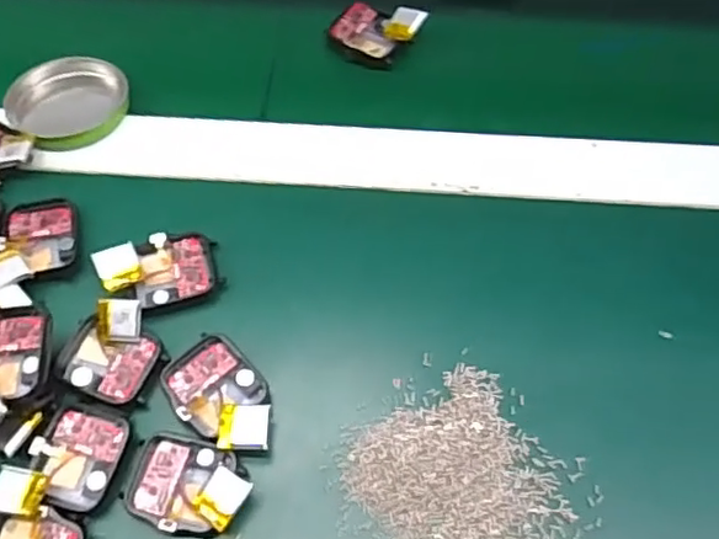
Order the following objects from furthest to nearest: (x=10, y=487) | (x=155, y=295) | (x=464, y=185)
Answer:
(x=464, y=185)
(x=155, y=295)
(x=10, y=487)

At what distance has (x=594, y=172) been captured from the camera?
0.40 m

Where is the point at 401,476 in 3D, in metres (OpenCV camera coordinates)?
(0.018, 0.089, 0.320)

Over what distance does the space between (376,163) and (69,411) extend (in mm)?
196

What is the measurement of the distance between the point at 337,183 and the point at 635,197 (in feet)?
0.52

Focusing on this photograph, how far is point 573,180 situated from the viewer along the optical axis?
1.301 feet

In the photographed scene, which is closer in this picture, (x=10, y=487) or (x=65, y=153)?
(x=10, y=487)

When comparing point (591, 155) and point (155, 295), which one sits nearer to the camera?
point (155, 295)

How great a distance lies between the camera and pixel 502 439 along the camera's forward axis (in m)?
0.33

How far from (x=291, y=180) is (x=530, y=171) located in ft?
0.42

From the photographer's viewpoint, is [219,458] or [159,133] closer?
[219,458]

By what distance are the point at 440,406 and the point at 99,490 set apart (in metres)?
0.15

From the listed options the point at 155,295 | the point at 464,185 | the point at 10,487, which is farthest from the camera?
the point at 464,185

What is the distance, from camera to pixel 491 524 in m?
0.32

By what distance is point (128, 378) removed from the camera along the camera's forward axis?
0.34 meters

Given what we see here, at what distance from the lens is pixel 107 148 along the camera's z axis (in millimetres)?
410

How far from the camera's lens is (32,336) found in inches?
12.76

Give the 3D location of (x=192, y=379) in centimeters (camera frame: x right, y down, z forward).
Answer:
(-7.6, 5.0, 33.7)

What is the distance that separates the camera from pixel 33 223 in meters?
0.38

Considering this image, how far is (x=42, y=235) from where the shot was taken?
371 millimetres

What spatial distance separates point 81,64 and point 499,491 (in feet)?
1.08

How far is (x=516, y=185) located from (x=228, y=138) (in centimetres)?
15.9

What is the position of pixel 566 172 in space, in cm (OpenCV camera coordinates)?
(11.1, -5.2, 39.7)
